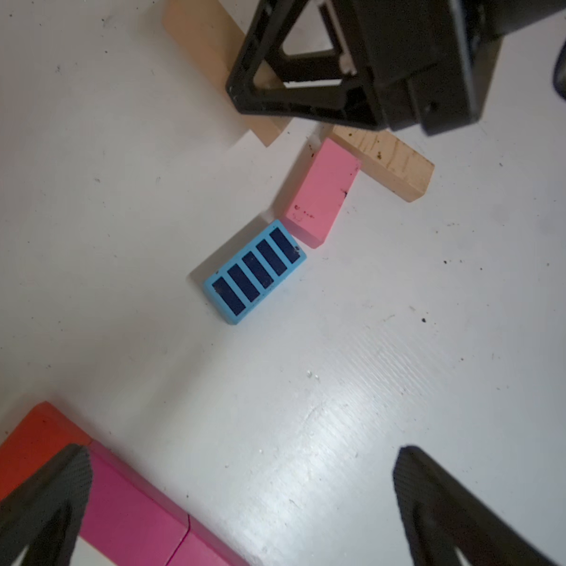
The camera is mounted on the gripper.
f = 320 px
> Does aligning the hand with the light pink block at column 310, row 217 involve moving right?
Yes.
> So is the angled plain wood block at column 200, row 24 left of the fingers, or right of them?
left
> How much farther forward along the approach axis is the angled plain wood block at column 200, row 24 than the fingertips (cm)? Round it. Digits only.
14
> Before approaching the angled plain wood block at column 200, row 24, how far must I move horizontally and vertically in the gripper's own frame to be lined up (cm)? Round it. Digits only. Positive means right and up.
-2, 13
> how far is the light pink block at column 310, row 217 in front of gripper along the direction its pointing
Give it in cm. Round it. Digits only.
12
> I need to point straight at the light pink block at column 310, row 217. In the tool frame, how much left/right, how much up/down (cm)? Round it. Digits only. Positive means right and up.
4, 4
